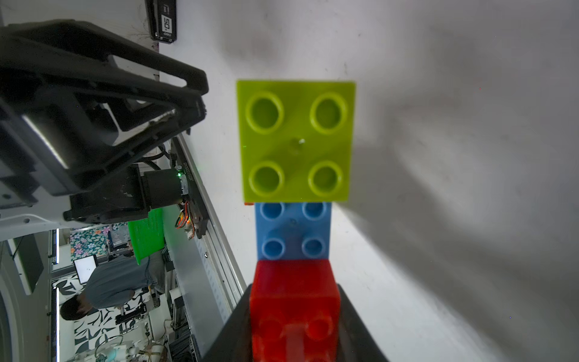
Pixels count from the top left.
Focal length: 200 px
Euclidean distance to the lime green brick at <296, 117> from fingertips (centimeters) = 7.7
